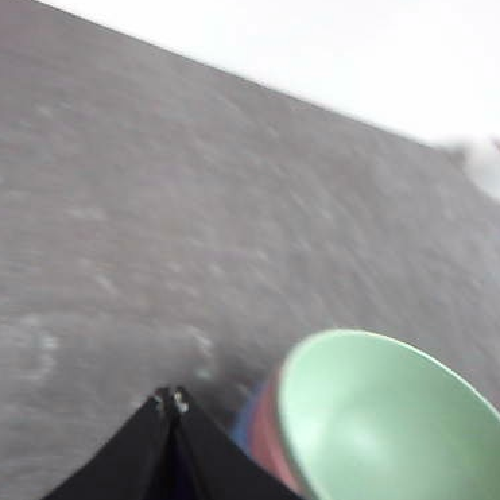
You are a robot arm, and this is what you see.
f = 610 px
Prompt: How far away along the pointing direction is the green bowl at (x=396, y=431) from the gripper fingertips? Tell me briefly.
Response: I'd say 8.7 inches.

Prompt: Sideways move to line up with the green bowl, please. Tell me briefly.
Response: Roughly 5.7 inches right.

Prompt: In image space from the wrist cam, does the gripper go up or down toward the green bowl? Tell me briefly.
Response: I'd say down.

